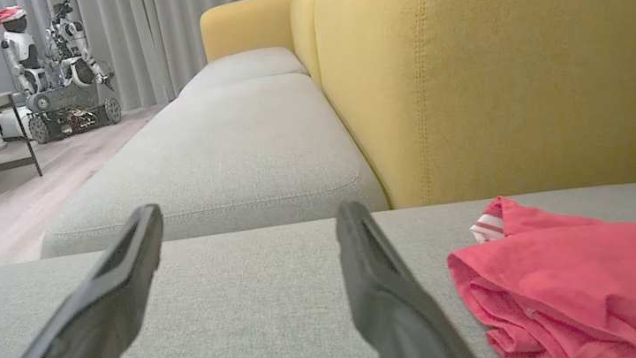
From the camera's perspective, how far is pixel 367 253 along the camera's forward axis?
0.09 meters

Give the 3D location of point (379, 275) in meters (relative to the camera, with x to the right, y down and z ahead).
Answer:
(0.011, 0.018, 0.085)

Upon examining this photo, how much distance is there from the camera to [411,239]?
0.40 metres

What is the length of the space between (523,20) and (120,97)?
3.69 meters

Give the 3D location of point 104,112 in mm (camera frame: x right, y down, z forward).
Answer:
(-1643, -517, 3165)

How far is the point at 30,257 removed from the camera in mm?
1270

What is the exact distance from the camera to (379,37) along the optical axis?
624 mm

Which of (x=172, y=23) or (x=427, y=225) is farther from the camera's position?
(x=172, y=23)

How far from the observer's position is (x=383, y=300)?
0.08m

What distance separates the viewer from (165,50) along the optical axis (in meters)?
3.58

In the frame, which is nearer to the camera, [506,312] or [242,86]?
[506,312]

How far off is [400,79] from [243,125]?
42.0 centimetres

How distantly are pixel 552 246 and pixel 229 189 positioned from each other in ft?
1.48

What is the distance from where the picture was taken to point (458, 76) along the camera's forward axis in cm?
54.0

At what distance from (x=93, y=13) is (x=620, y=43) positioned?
380.7cm

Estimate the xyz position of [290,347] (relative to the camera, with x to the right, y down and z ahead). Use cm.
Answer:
(-1.8, 10.8, 27.9)

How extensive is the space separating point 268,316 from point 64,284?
232mm

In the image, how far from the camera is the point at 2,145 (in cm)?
302.9

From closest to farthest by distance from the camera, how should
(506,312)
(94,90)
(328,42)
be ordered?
(506,312)
(328,42)
(94,90)

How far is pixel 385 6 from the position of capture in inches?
23.30

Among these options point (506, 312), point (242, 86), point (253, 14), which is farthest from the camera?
point (253, 14)

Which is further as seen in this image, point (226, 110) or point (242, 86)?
point (242, 86)
